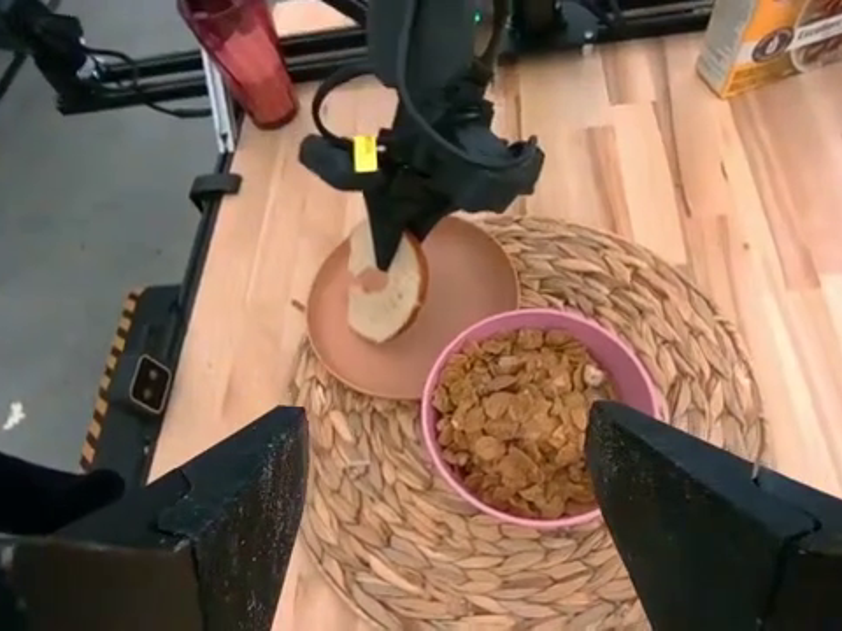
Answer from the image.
Input: What's the straight-line gap from fingertip to the toast slice seen at (385, 298)?
Output: 0.369 m.
